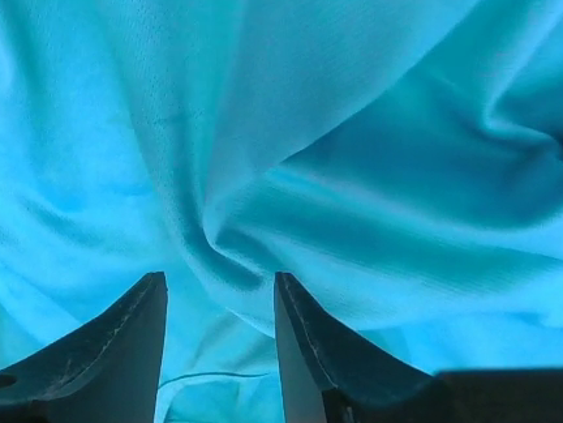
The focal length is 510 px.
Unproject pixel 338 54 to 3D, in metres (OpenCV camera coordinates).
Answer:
(0.017, -0.048, 0.158)

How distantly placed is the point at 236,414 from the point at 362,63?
0.256 m

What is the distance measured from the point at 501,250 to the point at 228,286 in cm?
10.6

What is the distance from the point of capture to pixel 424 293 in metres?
0.207

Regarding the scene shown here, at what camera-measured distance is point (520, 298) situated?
0.216 metres

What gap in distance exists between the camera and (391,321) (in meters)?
0.217

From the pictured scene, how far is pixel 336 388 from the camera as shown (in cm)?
6.7

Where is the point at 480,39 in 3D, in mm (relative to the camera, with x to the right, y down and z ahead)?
(60, -52, 160)

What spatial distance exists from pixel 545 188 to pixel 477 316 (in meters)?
0.095

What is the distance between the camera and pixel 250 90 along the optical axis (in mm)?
167

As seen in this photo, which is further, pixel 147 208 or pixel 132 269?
pixel 132 269

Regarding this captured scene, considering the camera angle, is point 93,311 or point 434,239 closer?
point 434,239

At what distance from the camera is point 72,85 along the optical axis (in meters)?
0.188

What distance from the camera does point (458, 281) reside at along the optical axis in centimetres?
20.5

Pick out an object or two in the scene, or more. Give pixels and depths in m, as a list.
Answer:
- shirt [236, 95]: 0.169 m

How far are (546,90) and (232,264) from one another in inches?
4.83

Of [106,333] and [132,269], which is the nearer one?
[106,333]

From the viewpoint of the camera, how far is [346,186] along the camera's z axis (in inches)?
7.18
